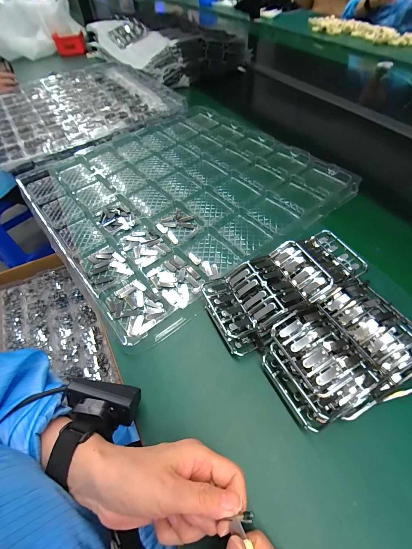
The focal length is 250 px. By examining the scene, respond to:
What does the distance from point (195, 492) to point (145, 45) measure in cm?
110.1

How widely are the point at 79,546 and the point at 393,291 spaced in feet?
1.40

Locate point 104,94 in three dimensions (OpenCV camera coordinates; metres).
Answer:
(-0.310, -0.547, 0.772)

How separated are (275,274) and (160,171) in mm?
371

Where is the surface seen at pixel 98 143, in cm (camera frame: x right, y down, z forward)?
(-26.2, -31.9, 61.8)

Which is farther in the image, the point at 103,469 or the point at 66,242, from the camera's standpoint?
the point at 66,242

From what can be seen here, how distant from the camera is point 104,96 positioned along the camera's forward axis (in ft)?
2.51

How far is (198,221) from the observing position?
1.510 feet

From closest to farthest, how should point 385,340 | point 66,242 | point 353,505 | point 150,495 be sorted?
point 150,495 → point 353,505 → point 385,340 → point 66,242

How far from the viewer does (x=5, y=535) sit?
15.2cm

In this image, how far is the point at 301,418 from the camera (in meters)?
0.25

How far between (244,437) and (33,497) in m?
0.18

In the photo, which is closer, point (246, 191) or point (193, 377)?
point (193, 377)

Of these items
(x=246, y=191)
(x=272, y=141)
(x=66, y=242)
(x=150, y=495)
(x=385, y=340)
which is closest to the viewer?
(x=150, y=495)

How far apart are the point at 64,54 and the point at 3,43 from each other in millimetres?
225

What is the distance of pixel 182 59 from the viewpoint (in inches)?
32.13

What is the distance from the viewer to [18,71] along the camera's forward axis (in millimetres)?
1137

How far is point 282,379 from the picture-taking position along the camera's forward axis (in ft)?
0.91

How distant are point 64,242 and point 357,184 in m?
0.54

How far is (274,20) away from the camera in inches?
56.49

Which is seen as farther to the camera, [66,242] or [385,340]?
[66,242]

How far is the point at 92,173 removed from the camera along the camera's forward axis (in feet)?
1.85

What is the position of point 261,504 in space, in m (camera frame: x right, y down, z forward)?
(0.051, 0.212, 0.235)
